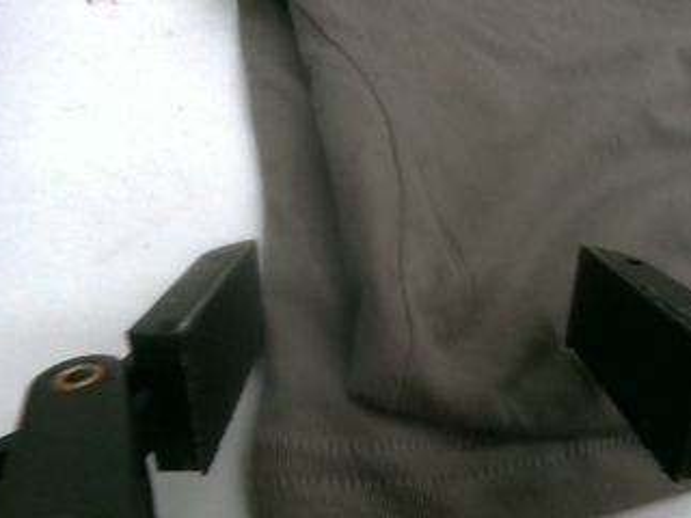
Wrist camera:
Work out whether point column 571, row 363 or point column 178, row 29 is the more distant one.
point column 178, row 29
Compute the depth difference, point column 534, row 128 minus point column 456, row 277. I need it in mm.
36
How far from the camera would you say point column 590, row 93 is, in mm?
149
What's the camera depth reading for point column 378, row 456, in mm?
81
